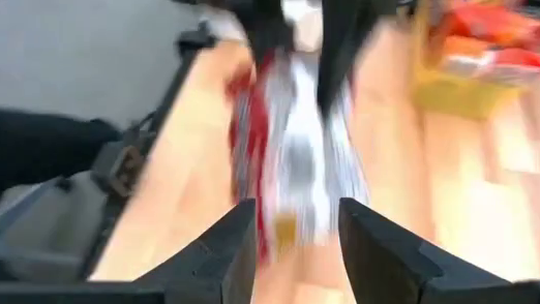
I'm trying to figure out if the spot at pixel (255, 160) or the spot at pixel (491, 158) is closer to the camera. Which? the spot at pixel (255, 160)
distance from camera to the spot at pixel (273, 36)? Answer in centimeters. 19.9 centimetres
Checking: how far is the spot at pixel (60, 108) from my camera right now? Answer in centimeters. 148.9 centimetres
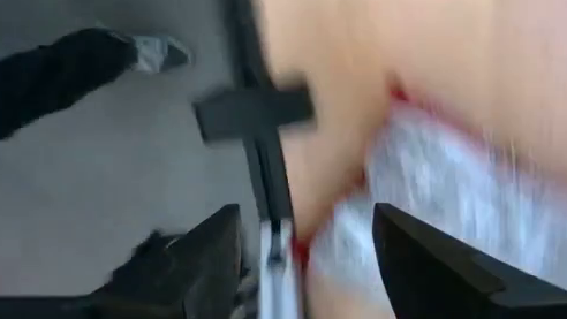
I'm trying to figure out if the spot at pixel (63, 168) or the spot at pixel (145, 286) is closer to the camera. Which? the spot at pixel (145, 286)
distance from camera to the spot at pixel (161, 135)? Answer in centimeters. 97.4 centimetres
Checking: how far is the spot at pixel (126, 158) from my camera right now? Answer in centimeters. 101.1 centimetres
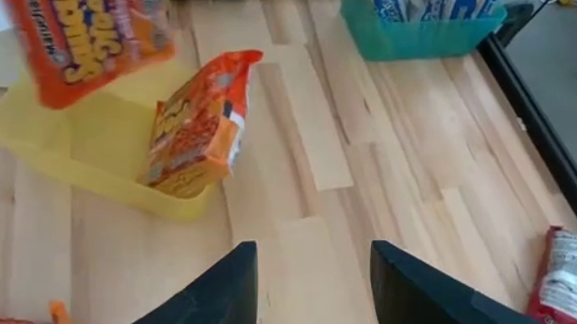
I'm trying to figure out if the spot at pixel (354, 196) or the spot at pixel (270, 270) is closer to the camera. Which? the spot at pixel (270, 270)
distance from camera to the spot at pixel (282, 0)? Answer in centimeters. 55.0 centimetres
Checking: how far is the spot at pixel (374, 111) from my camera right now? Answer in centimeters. 47.7 centimetres
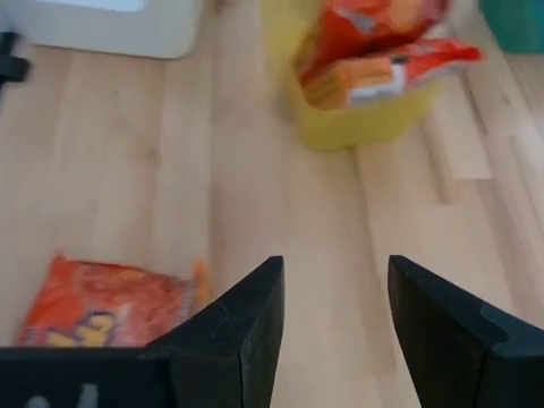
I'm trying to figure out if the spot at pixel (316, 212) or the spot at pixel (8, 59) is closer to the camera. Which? the spot at pixel (316, 212)
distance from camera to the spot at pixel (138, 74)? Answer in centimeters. 38.8 centimetres
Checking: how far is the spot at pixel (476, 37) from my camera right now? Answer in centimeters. 42.6 centimetres
